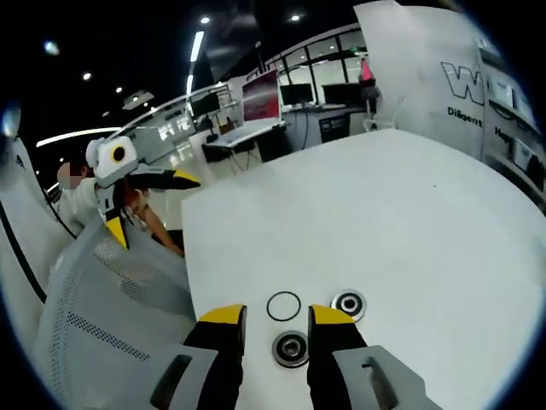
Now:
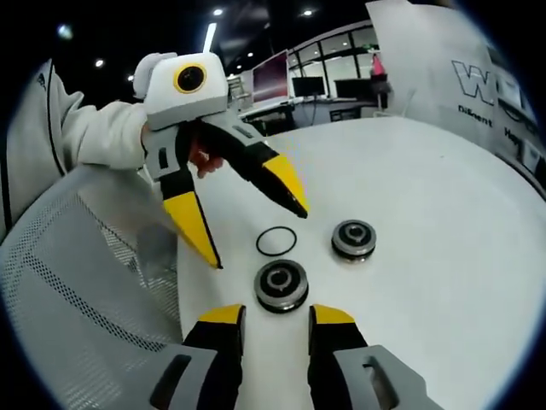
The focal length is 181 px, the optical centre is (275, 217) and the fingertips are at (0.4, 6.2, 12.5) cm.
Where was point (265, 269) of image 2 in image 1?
[279, 339]
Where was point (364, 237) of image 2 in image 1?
[357, 306]
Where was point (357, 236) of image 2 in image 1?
[351, 307]
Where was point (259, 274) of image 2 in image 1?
[275, 343]
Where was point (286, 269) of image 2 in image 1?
[296, 340]
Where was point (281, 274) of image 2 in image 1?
[292, 345]
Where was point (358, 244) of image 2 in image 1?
[351, 314]
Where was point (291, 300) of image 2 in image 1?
[300, 362]
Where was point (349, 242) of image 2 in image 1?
[345, 312]
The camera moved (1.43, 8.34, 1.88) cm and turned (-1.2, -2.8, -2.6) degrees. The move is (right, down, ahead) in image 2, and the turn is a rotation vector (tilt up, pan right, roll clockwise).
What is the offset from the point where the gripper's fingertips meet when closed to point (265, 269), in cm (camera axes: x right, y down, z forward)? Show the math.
In image 1: (279, 339)
Lens distortion: too large to triangulate
Depth by eye ≈ 14.1 cm
Right of the camera ≈ -0.8 cm
Down from the camera ≈ 4.2 cm
Offset = (right, down, depth) − fingertips = (-0.8, 4.2, 14.1) − (0.4, 6.2, 12.5) = (-1.2, -2.0, 1.6) cm
If I closed now, would that point be between the fingertips? no
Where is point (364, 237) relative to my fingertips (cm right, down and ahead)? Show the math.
In image 1: (357, 306)
Lens distortion: too large to triangulate
Depth by eye ≈ 14.5 cm
Right of the camera ≈ 7.9 cm
Down from the camera ≈ 1.7 cm
Offset = (right, down, depth) − fingertips = (7.9, 1.7, 14.5) − (0.4, 6.2, 12.5) = (7.5, -4.5, 2.0) cm
If I closed now, would that point be between the fingertips? no
